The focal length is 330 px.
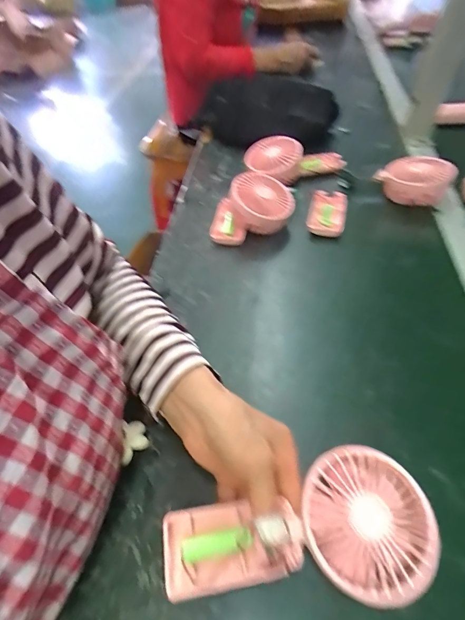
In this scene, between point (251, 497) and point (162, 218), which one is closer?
point (251, 497)

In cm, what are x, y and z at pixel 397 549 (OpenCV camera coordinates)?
(10.9, 15.8, 21.5)

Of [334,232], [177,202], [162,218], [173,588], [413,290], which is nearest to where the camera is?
[173,588]

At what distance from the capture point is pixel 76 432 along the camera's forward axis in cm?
20.3

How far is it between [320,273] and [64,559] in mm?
404

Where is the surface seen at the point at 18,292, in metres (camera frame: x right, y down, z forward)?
(-0.111, -0.009, 0.168)

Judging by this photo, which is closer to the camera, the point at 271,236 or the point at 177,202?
the point at 271,236

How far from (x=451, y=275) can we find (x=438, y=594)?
0.314m

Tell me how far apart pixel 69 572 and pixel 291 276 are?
0.388 metres

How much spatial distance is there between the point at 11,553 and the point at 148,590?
0.133 m

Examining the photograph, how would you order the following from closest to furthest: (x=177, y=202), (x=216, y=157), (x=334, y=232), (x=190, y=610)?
(x=190, y=610) < (x=334, y=232) < (x=177, y=202) < (x=216, y=157)

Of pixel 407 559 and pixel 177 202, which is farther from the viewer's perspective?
pixel 177 202

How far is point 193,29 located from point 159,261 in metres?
0.630

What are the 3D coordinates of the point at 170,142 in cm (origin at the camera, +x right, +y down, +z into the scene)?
(-19.9, -53.8, 104.5)

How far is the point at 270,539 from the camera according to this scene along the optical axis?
219 mm

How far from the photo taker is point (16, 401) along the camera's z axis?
17.0 centimetres

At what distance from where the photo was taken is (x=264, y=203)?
0.447 meters

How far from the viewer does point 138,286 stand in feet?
1.108

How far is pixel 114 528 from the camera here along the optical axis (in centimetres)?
27.0

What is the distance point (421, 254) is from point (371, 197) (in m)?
0.148

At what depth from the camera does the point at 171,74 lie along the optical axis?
855 millimetres

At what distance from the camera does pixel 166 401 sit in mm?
269

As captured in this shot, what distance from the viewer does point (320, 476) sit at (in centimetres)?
24.3
